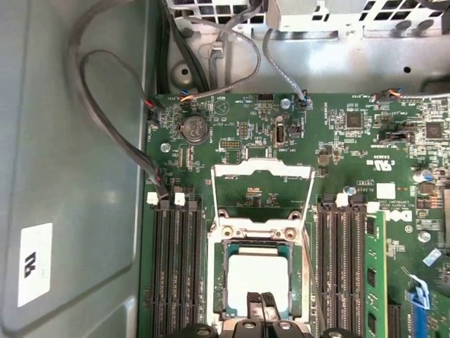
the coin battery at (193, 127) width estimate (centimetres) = 2.4
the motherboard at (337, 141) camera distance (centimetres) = 21.3
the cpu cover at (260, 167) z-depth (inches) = 6.4
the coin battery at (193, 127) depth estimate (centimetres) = 21.6
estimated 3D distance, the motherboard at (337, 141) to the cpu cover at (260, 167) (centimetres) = 8.4
